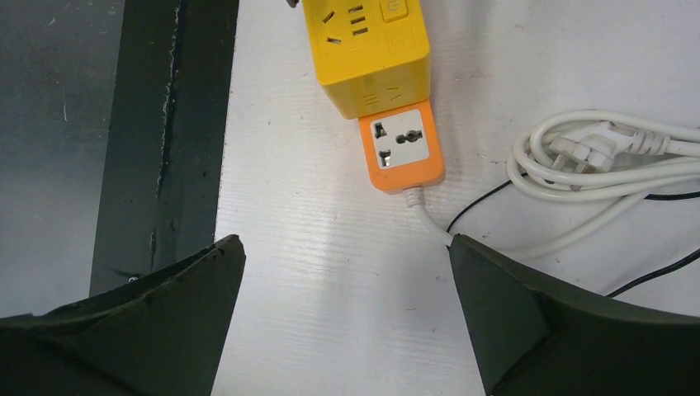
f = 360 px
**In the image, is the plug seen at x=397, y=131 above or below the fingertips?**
above

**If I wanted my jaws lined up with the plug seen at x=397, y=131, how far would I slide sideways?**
1.2 inches to the right

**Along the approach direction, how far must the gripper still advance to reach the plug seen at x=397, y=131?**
4.0 inches

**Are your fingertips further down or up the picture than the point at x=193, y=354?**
up

